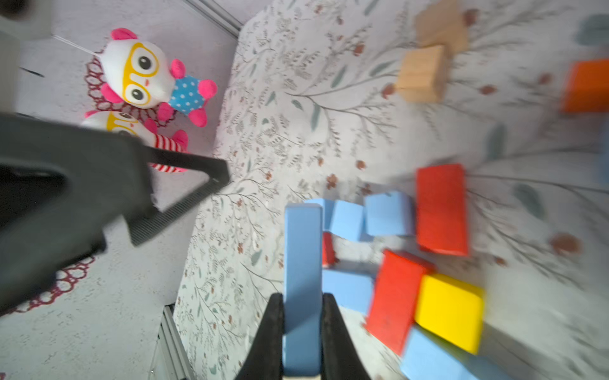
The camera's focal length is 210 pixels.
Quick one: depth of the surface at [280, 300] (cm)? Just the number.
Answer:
8.6
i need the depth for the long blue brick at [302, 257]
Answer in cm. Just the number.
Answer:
8.4
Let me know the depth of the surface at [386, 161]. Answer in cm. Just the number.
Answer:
20.4
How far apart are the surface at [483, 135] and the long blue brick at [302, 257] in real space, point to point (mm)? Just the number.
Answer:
161
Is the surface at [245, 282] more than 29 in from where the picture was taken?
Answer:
nope
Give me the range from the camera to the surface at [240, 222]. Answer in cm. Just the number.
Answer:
37.4
